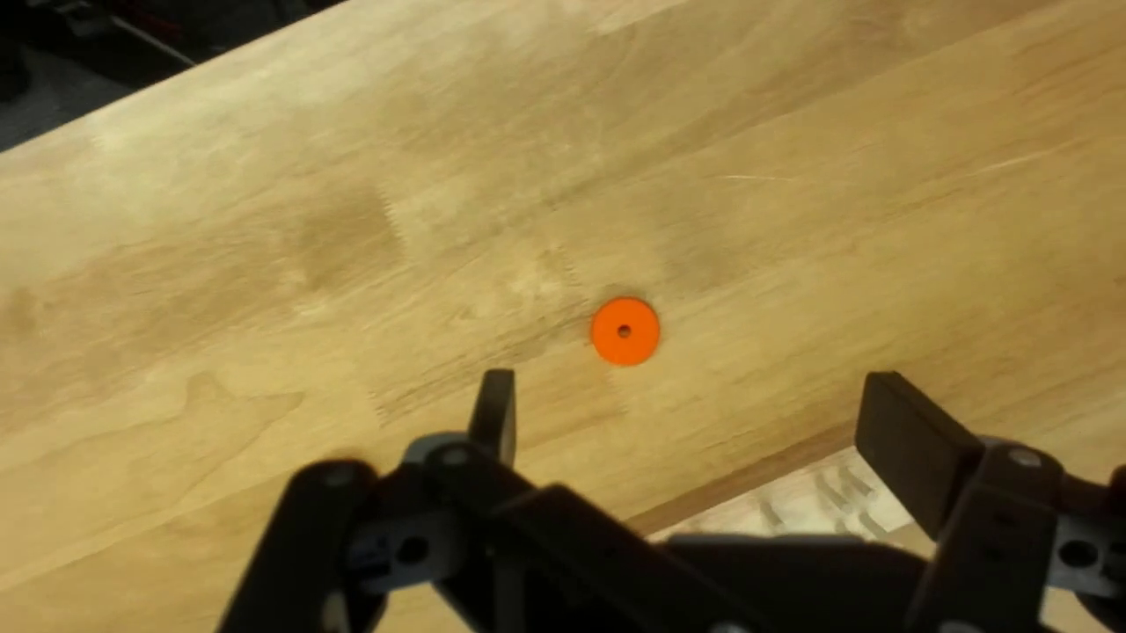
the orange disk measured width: 38 mm
